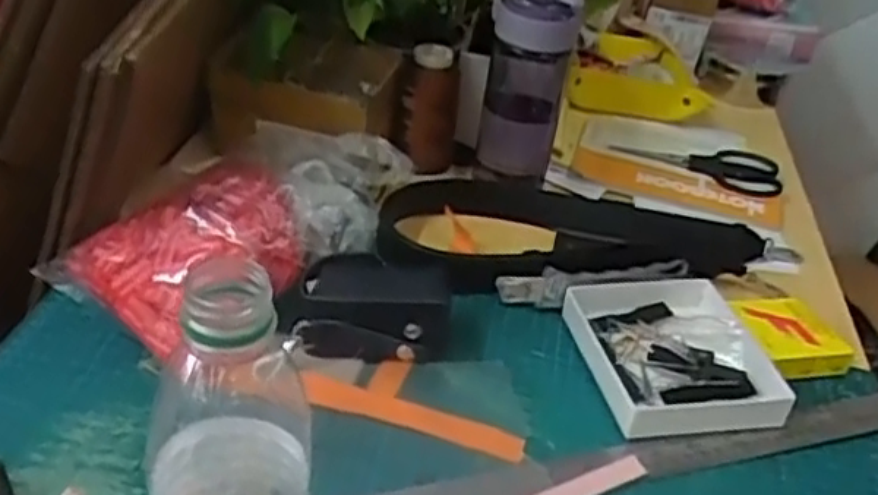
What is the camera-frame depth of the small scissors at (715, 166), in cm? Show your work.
Edges: (608, 147), (782, 191)
True span parallel to the image plane ≈ 17.8 cm
Span in the image = √((782 - 608)² + (191 - 147)²) = 179 px
Focal length ≈ 890 px
Distance = focal length × true span / span in the image = 890 × 17.8 / 179 = 88.5 cm
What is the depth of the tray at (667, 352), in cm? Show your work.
Edges: (568, 288), (784, 422)
True span parallel to the image plane ≈ 17.9 cm
Span in the image = √((784 - 568)² + (422 - 288)²) = 254 px
Distance = focal length × true span / span in the image = 890 × 17.9 / 254 = 62.7 cm
